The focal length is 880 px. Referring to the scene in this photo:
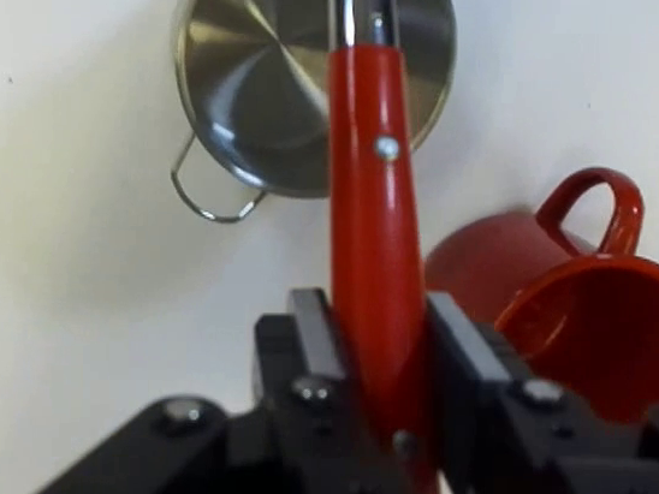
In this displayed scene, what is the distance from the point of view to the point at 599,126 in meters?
0.404

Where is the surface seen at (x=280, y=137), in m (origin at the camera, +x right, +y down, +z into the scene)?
(-0.017, -0.036, 0.294)

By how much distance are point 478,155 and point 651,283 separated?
90 millimetres

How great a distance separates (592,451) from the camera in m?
0.120

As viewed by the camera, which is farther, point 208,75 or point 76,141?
point 76,141

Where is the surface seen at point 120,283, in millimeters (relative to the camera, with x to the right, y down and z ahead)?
(-90, 16, 373)

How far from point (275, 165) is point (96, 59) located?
9.9 centimetres

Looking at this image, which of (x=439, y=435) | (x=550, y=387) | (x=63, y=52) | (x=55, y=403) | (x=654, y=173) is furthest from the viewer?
(x=654, y=173)

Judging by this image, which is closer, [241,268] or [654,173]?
[241,268]

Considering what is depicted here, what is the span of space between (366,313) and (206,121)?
150 millimetres

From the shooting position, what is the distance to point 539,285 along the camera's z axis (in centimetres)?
32.8

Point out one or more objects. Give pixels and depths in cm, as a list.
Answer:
- red handle [374,225]: 16.3 cm

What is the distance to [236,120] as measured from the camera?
29.1 cm

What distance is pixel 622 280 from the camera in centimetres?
36.2

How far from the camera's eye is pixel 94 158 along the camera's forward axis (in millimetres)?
353

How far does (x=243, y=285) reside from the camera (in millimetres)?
386

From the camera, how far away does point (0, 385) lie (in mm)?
374

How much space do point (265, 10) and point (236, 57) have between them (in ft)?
0.057
